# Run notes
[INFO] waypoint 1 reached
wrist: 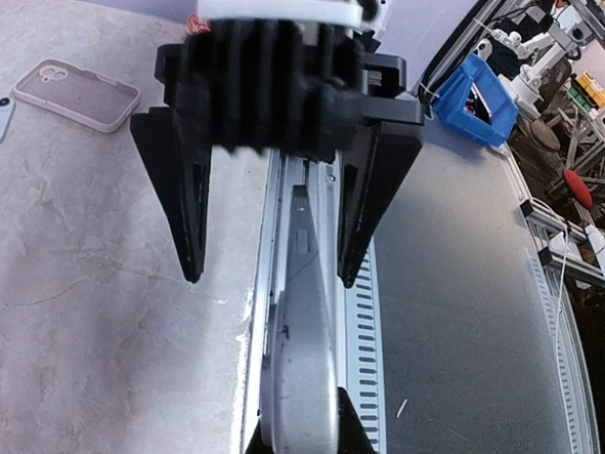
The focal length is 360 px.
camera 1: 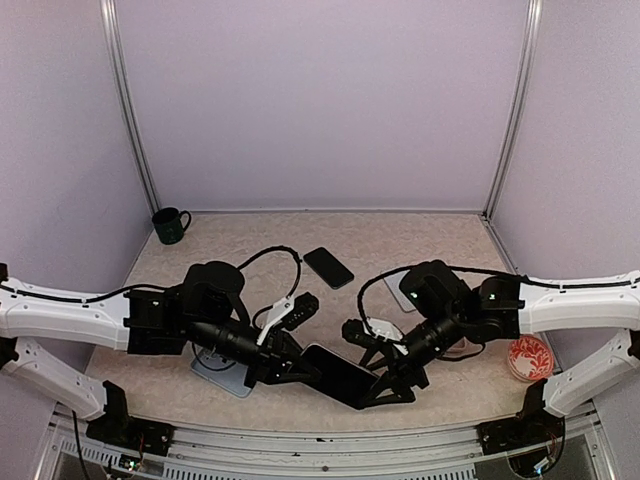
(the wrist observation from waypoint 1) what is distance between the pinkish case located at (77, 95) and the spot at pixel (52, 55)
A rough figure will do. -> ~0.10 m
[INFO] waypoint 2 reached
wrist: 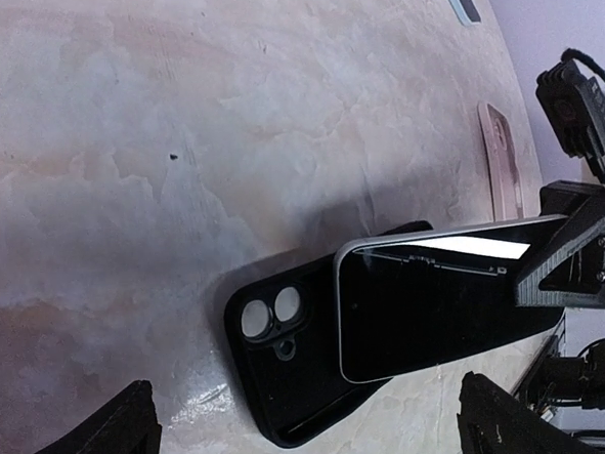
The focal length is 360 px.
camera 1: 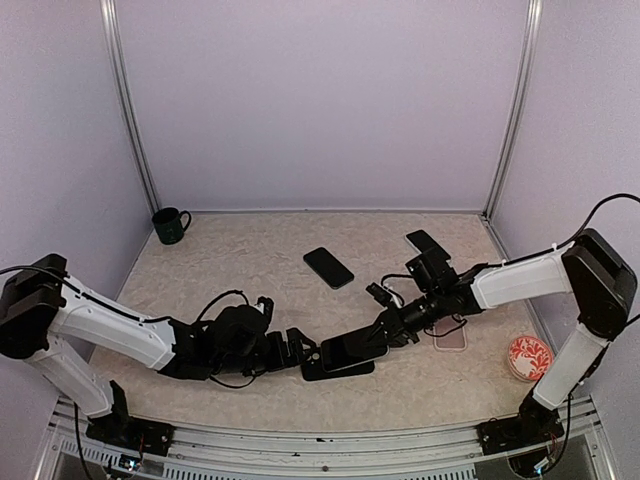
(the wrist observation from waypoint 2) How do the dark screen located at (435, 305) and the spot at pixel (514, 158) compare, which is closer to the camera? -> the dark screen located at (435, 305)
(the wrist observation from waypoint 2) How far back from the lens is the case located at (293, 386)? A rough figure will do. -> ~0.15 m
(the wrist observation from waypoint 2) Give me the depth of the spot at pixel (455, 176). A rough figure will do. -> ~0.28 m
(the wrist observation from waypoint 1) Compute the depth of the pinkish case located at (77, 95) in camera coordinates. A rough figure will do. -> ~0.34 m
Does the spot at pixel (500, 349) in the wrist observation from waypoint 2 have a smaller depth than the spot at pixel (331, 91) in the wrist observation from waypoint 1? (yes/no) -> no
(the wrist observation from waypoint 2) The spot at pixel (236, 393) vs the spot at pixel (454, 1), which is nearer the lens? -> the spot at pixel (236, 393)
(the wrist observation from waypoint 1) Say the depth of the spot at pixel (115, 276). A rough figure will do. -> ~0.26 m
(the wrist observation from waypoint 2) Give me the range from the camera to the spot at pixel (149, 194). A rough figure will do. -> ~0.13 m
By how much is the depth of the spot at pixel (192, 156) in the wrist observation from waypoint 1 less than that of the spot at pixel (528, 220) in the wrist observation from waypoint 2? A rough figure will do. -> 0.03 m
